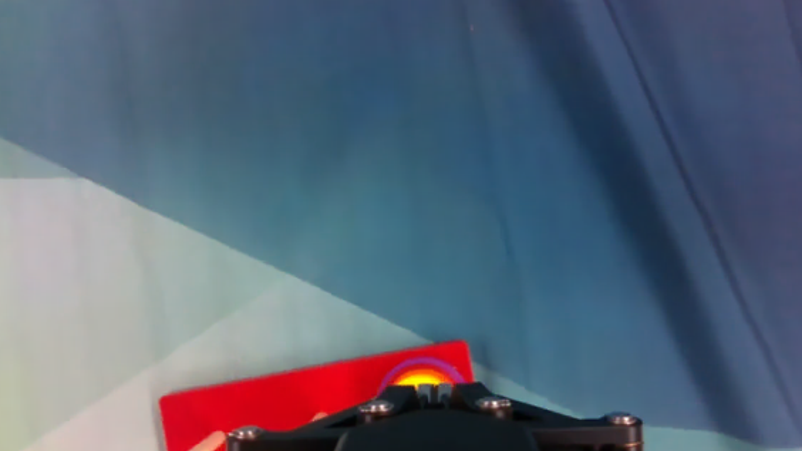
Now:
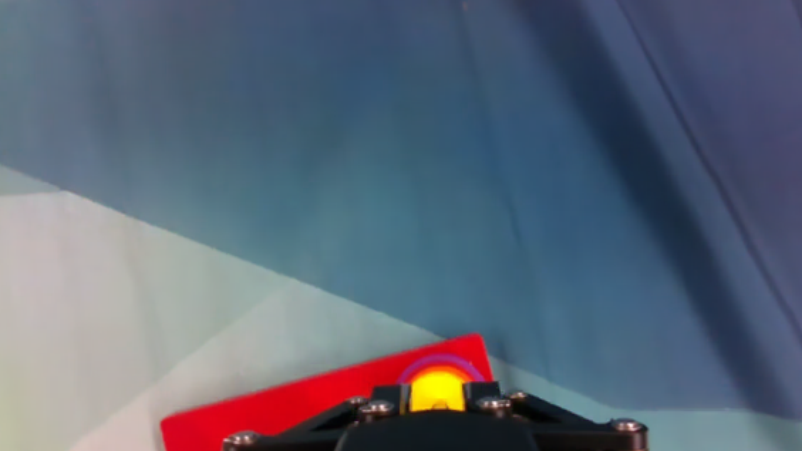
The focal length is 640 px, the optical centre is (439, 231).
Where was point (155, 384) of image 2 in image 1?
[156, 366]
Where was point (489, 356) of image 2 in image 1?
[473, 362]
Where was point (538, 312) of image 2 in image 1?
[522, 323]
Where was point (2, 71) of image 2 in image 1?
[26, 58]
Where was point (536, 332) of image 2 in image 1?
[519, 342]
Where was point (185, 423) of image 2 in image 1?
[183, 402]
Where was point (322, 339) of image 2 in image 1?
[315, 334]
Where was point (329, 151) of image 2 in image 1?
[333, 156]
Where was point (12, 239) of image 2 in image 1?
[28, 219]
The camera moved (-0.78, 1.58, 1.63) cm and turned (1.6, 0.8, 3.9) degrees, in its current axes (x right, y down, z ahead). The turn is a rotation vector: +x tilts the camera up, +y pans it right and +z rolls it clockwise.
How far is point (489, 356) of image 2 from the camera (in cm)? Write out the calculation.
In image 1: (473, 362)
Lens distortion: small
Without the rotation = (473, 362) rotated by (-1.6, -0.8, -3.9) degrees = (474, 378)
Parallax in y = 378 − 356 = 22 px
Pixels from centre = 378 − 231 = 147 px
Depth = (focal length × move down − pixels from centre × move ahead) / parallax = (640 × 1.58 − 147 × 1.63) / 22 = (1011.2 − 239.61) / 22 = 771.59 / 22 = 35.1 cm
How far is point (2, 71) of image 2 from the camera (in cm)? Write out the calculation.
In image 1: (26, 58)
Lens distortion: small
Without the rotation = (26, 58) rotated by (-1.6, -0.8, -3.9) degrees = (6, 104)
Parallax in y = 104 − 71 = 33 px
Pixels from centre = 104 − 231 = -127 px
Depth = (focal length × move down − pixels from centre × move ahead) / parallax = (640 × 1.58 − (-127) × 1.63) / 33 = (1011.2 − (-207.01)) / 33 = 1218.21 / 33 = 36.9 cm
